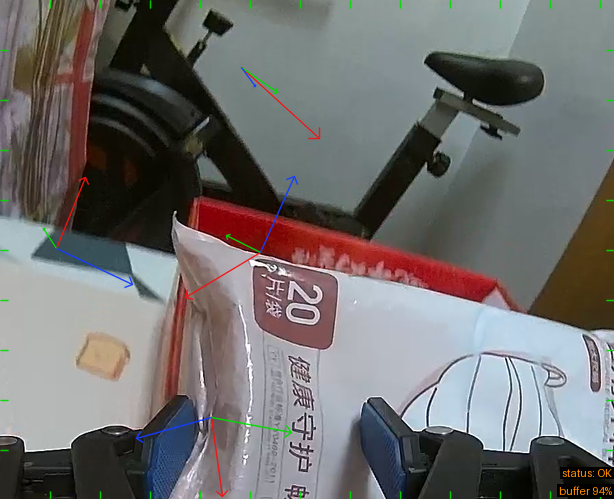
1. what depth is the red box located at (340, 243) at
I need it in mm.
431 millimetres
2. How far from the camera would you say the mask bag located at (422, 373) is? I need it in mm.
160 millimetres
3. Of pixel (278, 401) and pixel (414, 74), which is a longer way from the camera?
Pixel (414, 74)
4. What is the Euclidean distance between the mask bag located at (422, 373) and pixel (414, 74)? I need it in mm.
1148 millimetres
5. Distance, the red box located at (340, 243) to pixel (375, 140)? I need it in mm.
875 millimetres
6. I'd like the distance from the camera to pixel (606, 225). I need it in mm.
747 millimetres
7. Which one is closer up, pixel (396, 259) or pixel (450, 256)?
Pixel (396, 259)
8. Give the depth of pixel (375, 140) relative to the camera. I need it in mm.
1252 millimetres
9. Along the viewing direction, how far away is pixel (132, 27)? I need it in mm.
818 millimetres
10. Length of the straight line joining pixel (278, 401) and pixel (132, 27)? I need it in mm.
866 millimetres
